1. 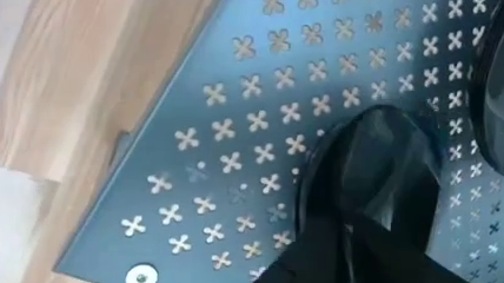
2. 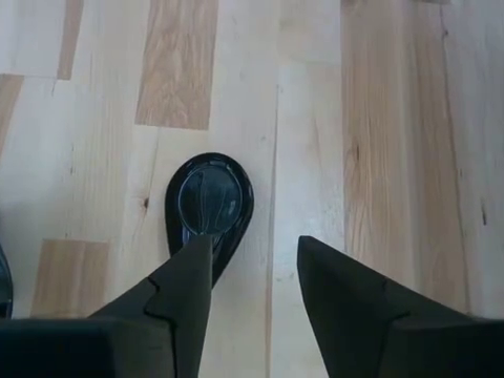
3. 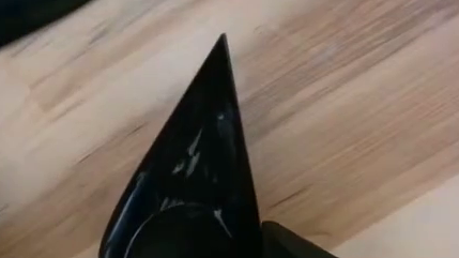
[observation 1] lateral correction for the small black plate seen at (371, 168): Right: 1 centimeter.
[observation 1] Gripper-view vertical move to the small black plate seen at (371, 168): Up.
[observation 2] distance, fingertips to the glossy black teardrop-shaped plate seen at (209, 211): 9 centimeters.
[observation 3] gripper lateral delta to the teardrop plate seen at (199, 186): Left: 1 centimeter.
